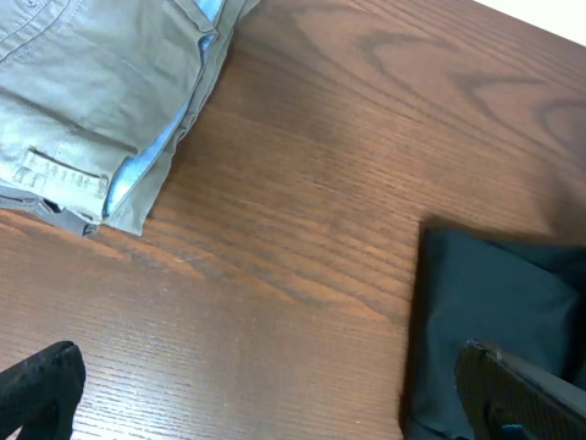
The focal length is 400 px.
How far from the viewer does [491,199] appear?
15.67 inches

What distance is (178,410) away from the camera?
0.290 meters

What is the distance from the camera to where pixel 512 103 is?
0.426 meters

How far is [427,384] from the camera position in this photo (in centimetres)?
31.3

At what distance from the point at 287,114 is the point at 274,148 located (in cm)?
3.5

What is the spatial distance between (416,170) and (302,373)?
0.211m

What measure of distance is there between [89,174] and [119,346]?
0.133m

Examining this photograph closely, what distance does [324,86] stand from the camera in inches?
14.53

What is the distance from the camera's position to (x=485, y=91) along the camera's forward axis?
41.9 cm

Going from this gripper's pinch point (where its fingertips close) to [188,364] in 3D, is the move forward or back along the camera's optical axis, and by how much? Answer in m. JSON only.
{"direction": "forward", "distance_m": 0.202}

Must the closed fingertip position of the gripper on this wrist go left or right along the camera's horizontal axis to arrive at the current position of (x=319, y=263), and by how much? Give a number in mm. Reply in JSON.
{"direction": "right", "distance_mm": 28}

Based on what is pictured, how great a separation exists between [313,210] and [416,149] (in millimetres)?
123

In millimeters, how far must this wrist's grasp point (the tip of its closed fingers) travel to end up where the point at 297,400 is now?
246

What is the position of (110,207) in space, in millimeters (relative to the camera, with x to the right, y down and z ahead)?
(-117, -8, 247)

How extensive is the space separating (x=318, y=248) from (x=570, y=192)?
28.7 cm

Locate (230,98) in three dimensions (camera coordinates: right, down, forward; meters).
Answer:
(-0.055, -0.106, 0.342)

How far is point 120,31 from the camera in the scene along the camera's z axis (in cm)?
28.3

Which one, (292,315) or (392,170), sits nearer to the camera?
(292,315)

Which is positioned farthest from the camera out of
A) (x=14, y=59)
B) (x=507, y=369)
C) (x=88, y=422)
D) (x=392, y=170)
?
(x=392, y=170)

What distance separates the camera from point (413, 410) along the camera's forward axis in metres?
0.315

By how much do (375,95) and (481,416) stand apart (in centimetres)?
33.8

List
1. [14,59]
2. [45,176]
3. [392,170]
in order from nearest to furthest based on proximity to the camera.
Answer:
1. [45,176]
2. [14,59]
3. [392,170]

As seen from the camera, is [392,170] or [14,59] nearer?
[14,59]

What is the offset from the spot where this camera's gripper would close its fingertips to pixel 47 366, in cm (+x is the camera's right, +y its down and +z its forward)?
(-4.4, -0.4, -1.8)

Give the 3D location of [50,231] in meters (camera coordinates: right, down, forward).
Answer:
(-0.181, 0.009, 0.286)

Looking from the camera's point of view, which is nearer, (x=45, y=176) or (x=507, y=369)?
(x=507, y=369)

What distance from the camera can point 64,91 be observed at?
0.254 m
